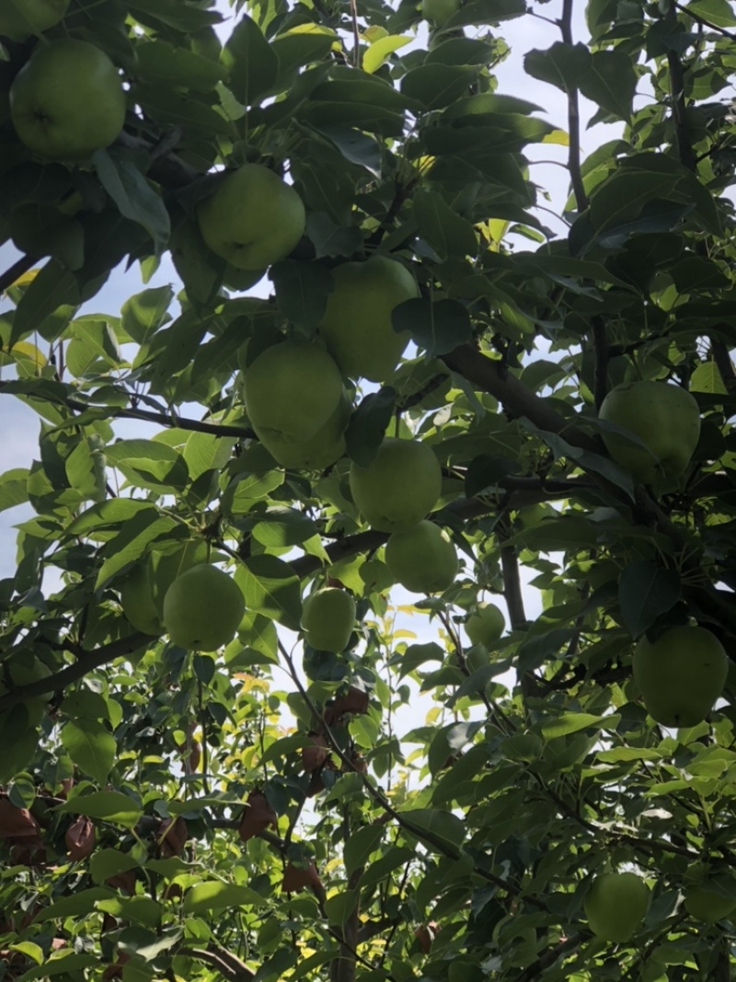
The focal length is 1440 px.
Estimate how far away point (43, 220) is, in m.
0.91
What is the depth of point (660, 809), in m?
1.38
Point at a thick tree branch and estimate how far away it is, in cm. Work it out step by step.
Position in the image: (513, 394)
Edges: (449, 352), (598, 451)
Span in pixels = sqrt((598 - 449)^2 + (451 - 352)^2) = 179 px
True span: about 13.7 cm
Distance from the camera = focal length * true span / span in pixels = 1440 * 13.7 / 179 = 110.2 cm
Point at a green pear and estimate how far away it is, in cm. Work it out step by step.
Position in the image: (367, 317)
Edges: (357, 377), (376, 255)
Span in pixels = sqrt((376 - 357)^2 + (377 - 255)^2) = 123 px
True span: about 8.7 cm
Distance from the camera = focal length * true span / span in pixels = 1440 * 8.7 / 123 = 101.9 cm
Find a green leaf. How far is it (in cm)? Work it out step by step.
Position in the image: (133, 194)
Edges: (101, 150), (167, 242)
Span in pixels = sqrt((167 - 101)^2 + (242 - 150)^2) = 113 px
True span: about 6.8 cm
Distance from the camera = focal length * true span / span in pixels = 1440 * 6.8 / 113 = 86.7 cm
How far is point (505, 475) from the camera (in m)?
1.16
